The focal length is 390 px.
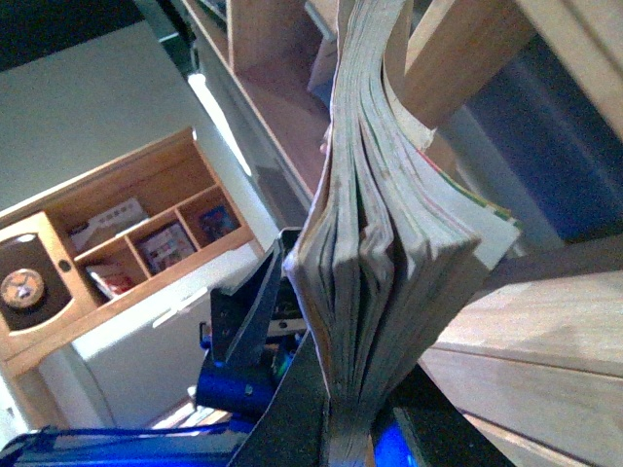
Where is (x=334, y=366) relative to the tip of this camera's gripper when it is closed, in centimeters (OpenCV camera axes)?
(-0.4, 0.1, -3.0)

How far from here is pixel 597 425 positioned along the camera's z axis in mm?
405

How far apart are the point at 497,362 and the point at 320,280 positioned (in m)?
0.537

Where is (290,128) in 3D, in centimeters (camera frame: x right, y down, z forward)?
(-4.5, -23.4, 83.1)

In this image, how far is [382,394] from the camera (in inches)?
2.82

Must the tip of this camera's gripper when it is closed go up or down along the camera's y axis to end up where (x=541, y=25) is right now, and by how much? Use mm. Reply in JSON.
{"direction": "up", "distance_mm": 158}

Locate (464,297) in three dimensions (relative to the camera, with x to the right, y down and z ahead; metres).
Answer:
(0.027, 0.010, 0.067)

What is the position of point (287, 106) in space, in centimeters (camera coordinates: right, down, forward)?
(-5.2, -28.7, 84.3)

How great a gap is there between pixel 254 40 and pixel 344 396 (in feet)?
2.766

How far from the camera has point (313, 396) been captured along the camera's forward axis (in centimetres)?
6.7

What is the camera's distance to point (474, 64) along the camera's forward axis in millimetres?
545

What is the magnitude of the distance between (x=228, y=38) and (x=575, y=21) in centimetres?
67.7

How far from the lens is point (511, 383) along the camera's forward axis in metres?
0.510

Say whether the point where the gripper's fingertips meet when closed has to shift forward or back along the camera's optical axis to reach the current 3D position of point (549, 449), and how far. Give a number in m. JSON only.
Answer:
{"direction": "forward", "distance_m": 0.411}

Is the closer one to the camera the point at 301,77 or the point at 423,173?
the point at 423,173

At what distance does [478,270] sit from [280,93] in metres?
0.853

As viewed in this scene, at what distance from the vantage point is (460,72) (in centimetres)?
54.8

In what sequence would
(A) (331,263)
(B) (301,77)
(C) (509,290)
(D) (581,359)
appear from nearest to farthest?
(A) (331,263) → (D) (581,359) → (C) (509,290) → (B) (301,77)

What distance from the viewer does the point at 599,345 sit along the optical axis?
37.9 cm

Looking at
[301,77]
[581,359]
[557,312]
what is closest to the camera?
[581,359]

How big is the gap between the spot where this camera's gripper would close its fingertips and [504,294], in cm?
65.8

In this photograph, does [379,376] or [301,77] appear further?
[301,77]

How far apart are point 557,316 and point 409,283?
521 millimetres

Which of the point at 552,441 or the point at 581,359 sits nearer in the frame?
the point at 581,359

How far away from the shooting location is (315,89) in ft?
2.737

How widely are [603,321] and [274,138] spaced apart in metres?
0.649

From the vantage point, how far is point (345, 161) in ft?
0.247
